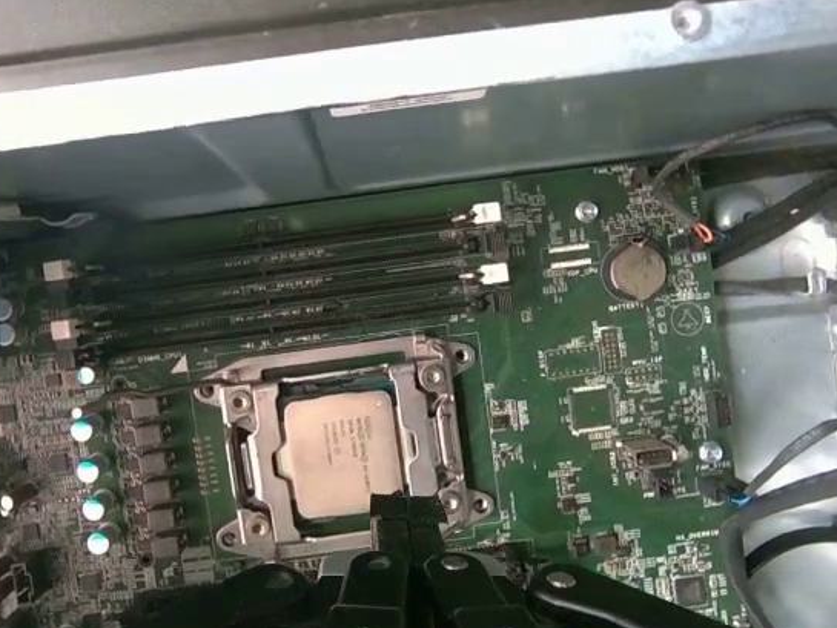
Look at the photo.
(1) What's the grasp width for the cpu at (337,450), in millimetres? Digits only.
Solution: 44
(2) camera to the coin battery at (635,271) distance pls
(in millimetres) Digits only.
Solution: 222
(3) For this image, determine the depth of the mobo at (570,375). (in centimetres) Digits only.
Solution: 22.8
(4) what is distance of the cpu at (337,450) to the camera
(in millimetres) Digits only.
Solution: 220
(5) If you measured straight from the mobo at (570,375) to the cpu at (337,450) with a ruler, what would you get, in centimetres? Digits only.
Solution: 9.2
